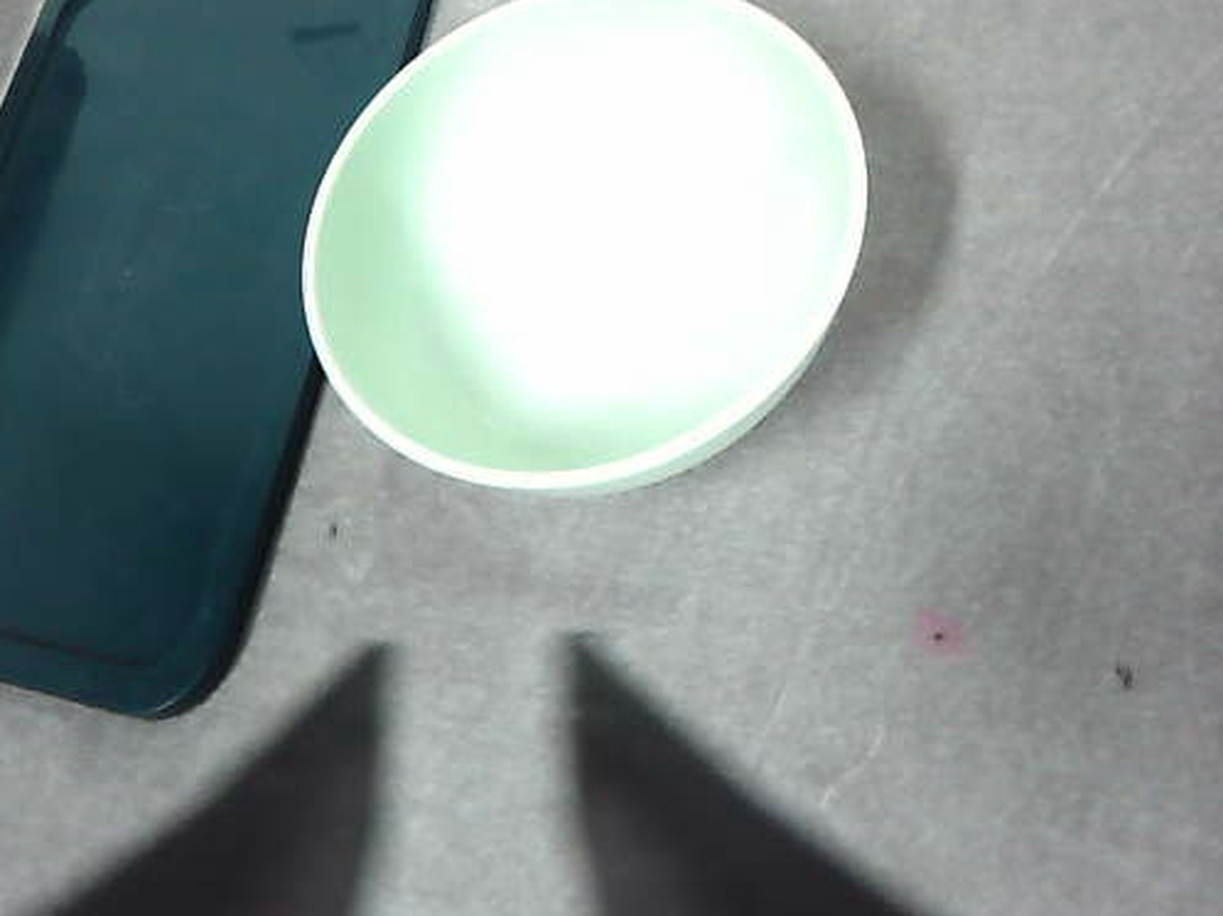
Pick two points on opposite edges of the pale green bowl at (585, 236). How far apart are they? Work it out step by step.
True span ≈ 13.5 cm
Edges: (308, 235), (860, 235)
Span in the image = 860 - 308 = 552 px
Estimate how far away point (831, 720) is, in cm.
25.4
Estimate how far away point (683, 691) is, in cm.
26.7
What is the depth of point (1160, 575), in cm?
24.4
